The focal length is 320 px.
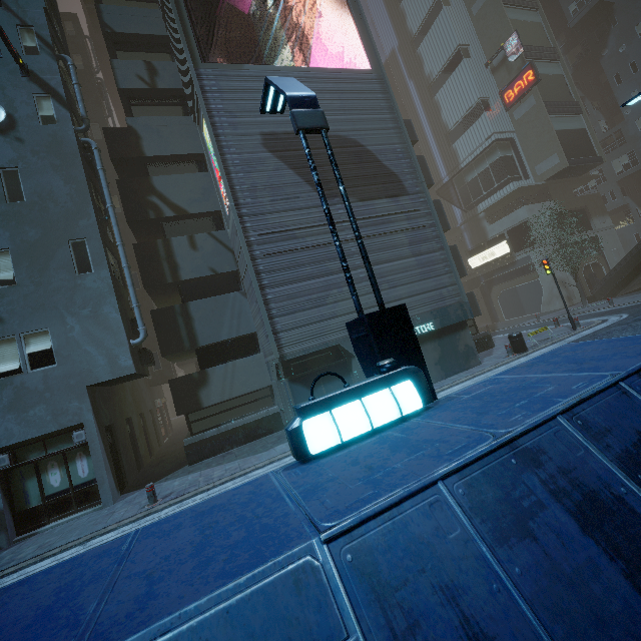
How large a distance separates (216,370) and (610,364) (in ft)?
43.2

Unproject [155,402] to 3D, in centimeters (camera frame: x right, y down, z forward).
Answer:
(-1142, 566, 2222)

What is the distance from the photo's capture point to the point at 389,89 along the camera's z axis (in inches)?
621

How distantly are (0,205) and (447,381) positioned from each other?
58.5 feet

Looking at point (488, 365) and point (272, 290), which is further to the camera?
point (488, 365)

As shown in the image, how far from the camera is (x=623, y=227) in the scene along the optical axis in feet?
135

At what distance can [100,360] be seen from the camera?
11164mm

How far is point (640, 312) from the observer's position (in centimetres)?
1547

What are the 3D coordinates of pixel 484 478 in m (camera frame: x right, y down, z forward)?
(0.85, 0.82, 1.66)

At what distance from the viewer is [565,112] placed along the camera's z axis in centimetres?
3044

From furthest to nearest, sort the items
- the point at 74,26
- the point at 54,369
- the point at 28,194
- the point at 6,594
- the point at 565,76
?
the point at 565,76, the point at 74,26, the point at 28,194, the point at 54,369, the point at 6,594

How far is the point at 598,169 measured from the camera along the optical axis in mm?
40750

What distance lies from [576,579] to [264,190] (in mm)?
13386

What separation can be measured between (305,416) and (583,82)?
201 feet

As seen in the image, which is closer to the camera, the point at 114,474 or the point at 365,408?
the point at 365,408

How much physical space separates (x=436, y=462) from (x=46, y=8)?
21.0m

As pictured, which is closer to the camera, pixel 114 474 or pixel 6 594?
pixel 6 594

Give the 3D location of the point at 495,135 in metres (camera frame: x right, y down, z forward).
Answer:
(16.87, -17.84, 30.94)

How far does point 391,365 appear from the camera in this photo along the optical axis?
9.42ft

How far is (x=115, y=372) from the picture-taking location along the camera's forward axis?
11.2 m

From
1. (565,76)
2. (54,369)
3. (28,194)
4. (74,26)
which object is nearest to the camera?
(54,369)

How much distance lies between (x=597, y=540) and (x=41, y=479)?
14.2 metres

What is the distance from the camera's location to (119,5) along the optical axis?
16016 millimetres
